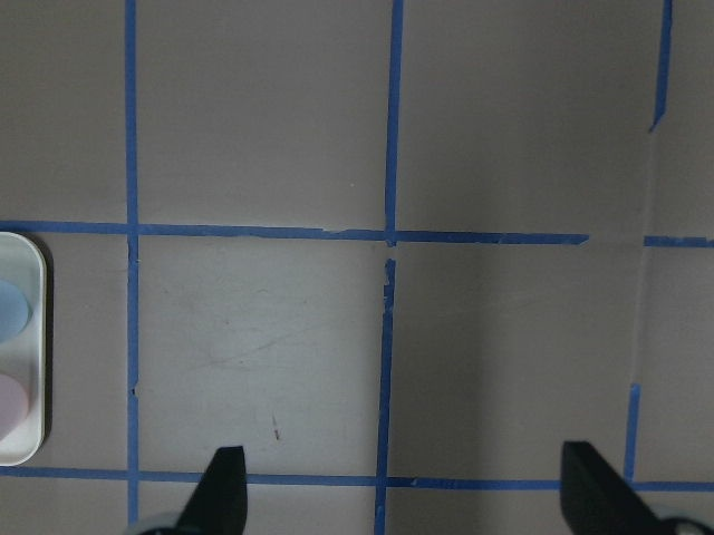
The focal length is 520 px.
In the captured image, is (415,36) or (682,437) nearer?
(415,36)

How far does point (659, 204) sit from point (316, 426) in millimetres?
386

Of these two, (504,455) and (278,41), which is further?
(504,455)

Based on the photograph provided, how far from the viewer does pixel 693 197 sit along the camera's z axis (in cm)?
48.1

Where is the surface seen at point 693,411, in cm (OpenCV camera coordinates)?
(32.3, 13.8, 50.0)

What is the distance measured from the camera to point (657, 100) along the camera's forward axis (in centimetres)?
47.3

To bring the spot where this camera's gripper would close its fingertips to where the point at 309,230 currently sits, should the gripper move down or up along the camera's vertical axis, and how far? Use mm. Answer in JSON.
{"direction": "up", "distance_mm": 94}

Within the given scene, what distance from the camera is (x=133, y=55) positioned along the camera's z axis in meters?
0.469

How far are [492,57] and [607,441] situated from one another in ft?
1.251

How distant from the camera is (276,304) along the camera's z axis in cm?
48.9

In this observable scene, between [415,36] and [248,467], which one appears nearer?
[415,36]

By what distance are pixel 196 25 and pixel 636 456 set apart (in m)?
0.581

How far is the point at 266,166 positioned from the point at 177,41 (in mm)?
136

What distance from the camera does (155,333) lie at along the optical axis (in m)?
0.491

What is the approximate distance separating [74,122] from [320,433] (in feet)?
1.216

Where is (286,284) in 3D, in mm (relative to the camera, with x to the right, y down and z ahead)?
(-70, 14, 488)

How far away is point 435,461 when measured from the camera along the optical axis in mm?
503

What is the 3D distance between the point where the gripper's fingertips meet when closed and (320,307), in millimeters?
334

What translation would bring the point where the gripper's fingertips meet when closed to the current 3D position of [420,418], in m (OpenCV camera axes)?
(0.045, 0.086, 0.339)

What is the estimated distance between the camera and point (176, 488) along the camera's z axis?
505 mm

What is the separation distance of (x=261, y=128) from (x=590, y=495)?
16.58 inches

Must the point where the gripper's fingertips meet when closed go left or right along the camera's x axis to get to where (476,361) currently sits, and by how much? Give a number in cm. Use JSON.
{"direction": "right", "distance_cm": 9.9}

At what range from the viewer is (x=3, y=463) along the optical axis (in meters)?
0.492

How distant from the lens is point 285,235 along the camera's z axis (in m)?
0.484

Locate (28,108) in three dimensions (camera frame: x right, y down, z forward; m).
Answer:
(-0.304, -0.148, 0.472)
